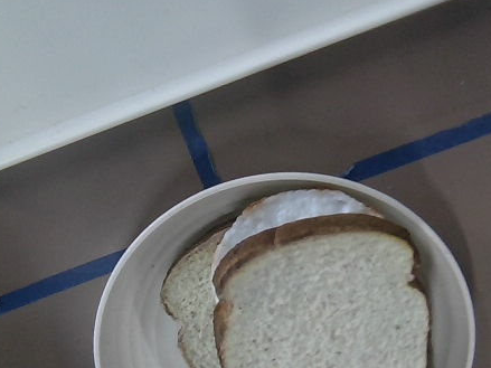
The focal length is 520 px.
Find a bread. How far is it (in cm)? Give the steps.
Location: (321, 318)
Opposite edges: (219, 354), (427, 313)
Apparent span = √((427 - 219)² + (354 - 313)²) = 212 px
Actual span ≈ 10.0 cm
Distance from the camera = focal length · actual span / apparent span = 520 · 10.0 / 212 = 24.5 cm
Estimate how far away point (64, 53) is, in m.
0.242
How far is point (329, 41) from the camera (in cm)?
23.6
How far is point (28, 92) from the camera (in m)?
0.248
